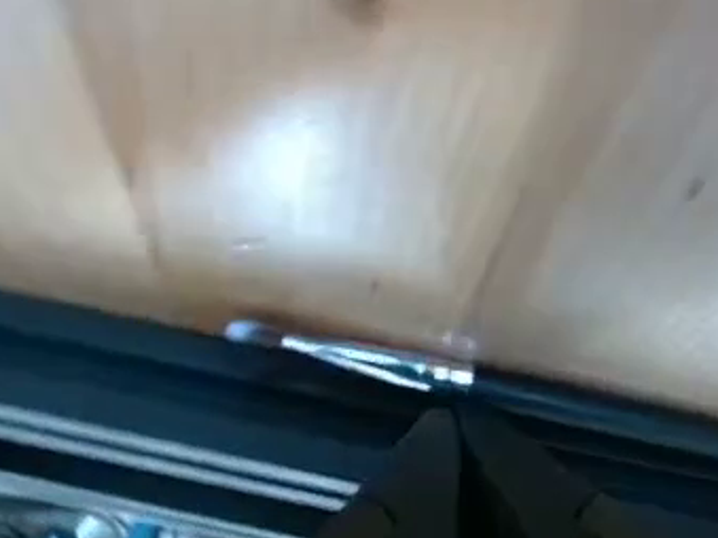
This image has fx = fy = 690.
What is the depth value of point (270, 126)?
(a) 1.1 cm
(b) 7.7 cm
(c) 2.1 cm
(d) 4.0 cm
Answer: b
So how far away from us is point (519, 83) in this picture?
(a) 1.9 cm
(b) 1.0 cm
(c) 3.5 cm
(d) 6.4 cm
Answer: d
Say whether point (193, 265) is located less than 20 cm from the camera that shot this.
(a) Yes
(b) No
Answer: a
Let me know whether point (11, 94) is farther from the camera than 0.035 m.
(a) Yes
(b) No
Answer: a
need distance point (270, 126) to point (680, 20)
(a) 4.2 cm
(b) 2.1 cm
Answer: a
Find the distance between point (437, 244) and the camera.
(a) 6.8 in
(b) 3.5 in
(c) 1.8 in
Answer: b
